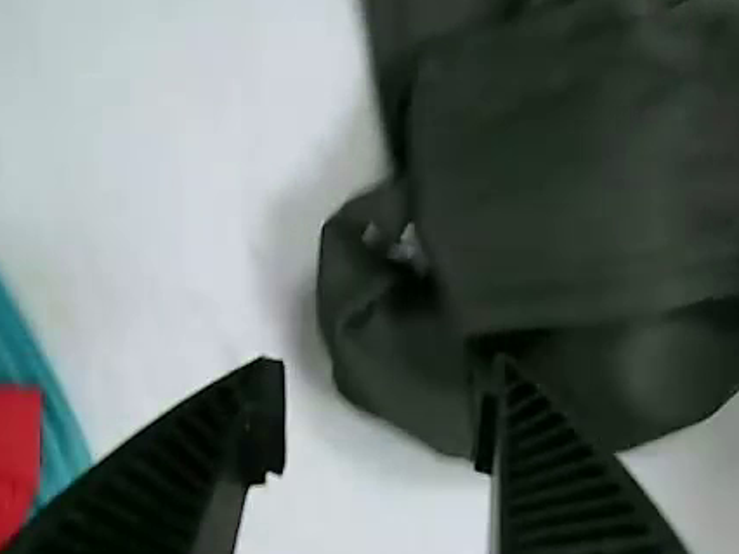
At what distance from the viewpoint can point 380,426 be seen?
294 millimetres

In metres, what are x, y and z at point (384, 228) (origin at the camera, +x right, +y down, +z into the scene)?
(0.005, -0.018, 0.288)

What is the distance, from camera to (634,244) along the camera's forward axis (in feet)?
0.915

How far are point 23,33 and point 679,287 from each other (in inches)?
10.58

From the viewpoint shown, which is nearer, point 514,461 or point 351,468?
point 514,461

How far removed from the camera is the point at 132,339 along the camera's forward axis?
30.1 cm

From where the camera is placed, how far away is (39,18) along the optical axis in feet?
1.019

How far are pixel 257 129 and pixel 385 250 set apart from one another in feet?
0.228

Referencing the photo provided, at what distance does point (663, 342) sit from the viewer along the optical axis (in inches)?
10.95

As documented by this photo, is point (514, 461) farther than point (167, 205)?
No

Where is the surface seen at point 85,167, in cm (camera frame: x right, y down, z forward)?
(-11.3, -4.3, 30.5)

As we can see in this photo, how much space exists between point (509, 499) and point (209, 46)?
25.1 cm

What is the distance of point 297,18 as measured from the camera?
0.991 feet

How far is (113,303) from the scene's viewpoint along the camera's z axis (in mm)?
302

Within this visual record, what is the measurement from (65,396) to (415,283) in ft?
0.471

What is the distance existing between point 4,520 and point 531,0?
265 mm

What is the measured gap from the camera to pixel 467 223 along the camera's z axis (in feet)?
0.934

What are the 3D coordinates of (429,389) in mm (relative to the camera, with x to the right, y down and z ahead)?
(21, 40, 282)

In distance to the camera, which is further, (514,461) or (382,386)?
(382,386)

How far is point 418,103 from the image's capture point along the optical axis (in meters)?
0.293

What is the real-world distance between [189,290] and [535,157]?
13.9cm
